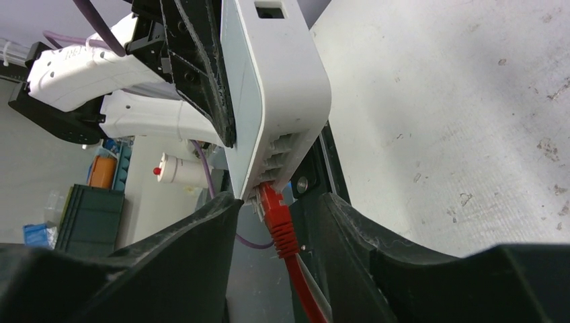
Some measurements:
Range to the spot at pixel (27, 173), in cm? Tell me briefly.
The spot at pixel (27, 173) has a depth from the camera of 216.7 cm.

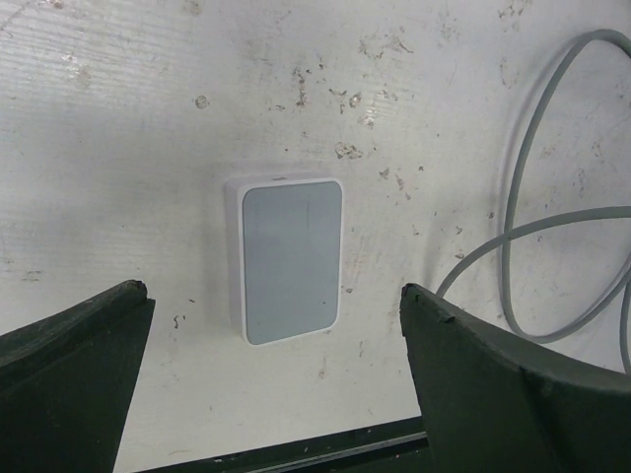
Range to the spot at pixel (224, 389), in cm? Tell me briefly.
The spot at pixel (224, 389) has a depth from the camera of 28.7 cm.

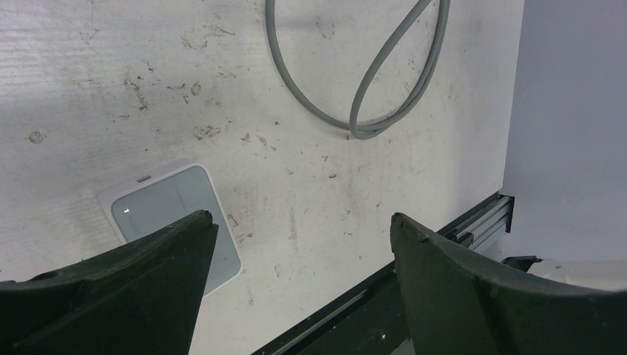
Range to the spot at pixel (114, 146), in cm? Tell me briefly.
The spot at pixel (114, 146) has a depth from the camera of 20.8 cm.

